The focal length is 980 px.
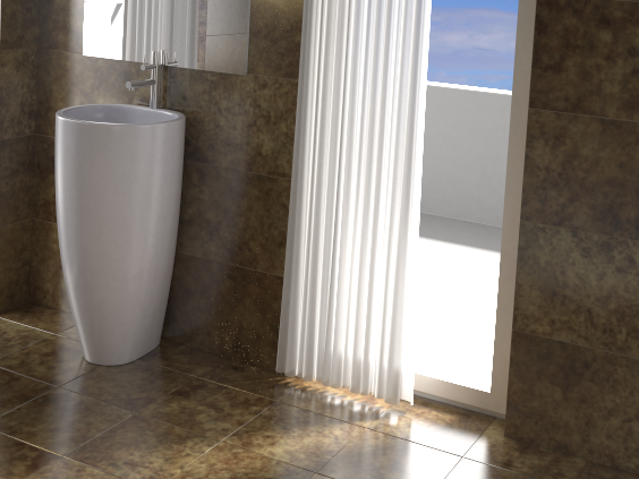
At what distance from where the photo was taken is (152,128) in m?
3.37

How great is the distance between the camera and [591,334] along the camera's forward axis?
311 centimetres

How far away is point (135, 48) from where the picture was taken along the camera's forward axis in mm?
3711

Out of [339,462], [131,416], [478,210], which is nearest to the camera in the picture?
[339,462]

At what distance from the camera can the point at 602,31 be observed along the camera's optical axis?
2867 mm

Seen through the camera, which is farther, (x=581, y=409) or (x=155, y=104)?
(x=155, y=104)

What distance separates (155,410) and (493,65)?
15303 millimetres

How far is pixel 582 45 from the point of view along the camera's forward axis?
9.53 feet

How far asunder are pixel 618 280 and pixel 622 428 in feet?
1.49

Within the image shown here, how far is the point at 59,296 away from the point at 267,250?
3.46 ft

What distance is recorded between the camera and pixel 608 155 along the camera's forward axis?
2.95 meters

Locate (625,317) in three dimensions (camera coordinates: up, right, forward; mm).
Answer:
(-229, 925, 3043)

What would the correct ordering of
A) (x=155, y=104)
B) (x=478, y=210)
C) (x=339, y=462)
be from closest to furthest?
(x=339, y=462) < (x=155, y=104) < (x=478, y=210)

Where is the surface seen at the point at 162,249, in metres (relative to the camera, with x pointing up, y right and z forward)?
(-0.03, -0.56, 3.59)

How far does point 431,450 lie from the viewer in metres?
3.22

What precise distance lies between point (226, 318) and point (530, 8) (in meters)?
1.61

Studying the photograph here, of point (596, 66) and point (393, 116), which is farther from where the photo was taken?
point (393, 116)

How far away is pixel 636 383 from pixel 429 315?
1.44 meters

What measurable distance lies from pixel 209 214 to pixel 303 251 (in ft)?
1.39

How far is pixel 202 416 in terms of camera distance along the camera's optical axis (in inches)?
132

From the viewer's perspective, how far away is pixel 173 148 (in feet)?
11.4

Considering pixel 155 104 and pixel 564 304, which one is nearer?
pixel 564 304

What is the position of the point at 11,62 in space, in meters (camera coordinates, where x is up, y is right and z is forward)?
(0.70, -1.23, 3.86)
